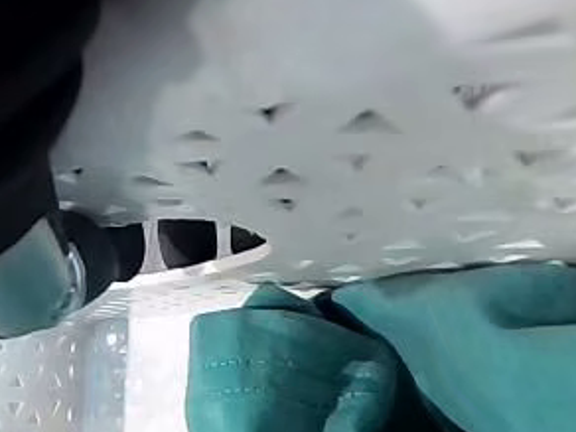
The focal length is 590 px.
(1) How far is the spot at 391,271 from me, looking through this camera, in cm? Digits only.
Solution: 12.8
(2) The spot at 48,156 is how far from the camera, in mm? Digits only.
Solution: 70
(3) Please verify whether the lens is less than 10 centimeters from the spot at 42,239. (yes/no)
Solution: Yes
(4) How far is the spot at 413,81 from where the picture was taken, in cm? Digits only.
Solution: 6.5
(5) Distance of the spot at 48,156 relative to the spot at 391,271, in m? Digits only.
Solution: 0.079
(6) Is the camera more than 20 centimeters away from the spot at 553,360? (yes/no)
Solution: No
